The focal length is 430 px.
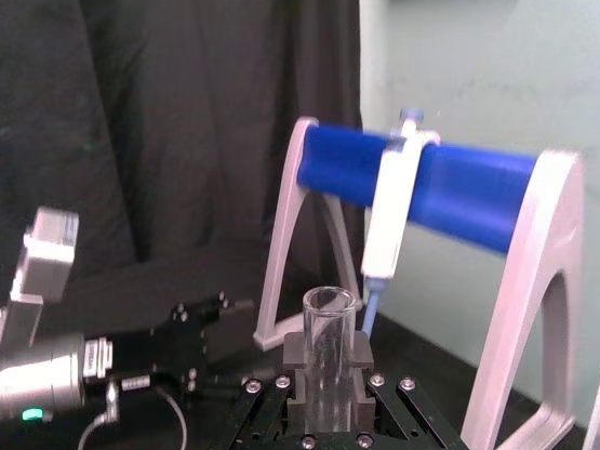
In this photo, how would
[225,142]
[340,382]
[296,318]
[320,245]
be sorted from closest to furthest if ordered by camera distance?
[340,382] < [296,318] < [225,142] < [320,245]

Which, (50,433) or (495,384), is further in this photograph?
(50,433)

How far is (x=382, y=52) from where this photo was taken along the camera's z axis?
836 mm

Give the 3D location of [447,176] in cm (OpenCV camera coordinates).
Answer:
(11.5, -3.8, 33.3)

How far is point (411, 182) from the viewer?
341 mm

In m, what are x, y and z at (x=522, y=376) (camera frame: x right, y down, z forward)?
(0.413, 0.282, 0.798)

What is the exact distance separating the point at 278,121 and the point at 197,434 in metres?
0.58

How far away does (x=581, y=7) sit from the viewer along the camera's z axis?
22.20 inches

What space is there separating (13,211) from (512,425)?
2.348ft

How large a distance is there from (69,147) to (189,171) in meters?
0.21

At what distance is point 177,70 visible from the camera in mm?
716

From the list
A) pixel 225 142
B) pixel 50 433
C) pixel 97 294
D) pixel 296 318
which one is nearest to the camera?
pixel 50 433

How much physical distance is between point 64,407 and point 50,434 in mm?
137

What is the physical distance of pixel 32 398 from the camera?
1.016 ft

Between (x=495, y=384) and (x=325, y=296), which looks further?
(x=495, y=384)

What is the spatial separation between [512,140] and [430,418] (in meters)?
0.66

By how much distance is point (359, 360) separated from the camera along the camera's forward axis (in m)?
0.15

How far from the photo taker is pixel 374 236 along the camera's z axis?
0.35 metres

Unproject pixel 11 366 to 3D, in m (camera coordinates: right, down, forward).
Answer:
(-0.211, 0.103, 0.308)

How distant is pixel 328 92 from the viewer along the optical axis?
840 millimetres

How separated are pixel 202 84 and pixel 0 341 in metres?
0.57

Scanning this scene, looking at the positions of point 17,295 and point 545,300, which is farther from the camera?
point 545,300

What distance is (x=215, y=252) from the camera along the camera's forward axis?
32.11 inches
